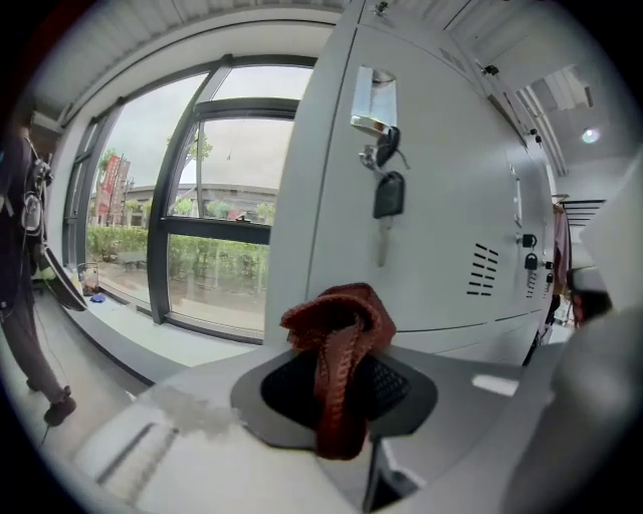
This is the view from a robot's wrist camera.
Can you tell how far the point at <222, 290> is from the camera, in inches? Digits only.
37.6
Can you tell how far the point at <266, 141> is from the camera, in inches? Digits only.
32.2
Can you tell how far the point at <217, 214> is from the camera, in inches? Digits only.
39.7
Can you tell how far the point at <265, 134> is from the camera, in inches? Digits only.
31.4
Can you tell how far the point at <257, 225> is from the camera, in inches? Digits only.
30.6
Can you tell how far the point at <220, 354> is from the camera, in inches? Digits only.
28.1
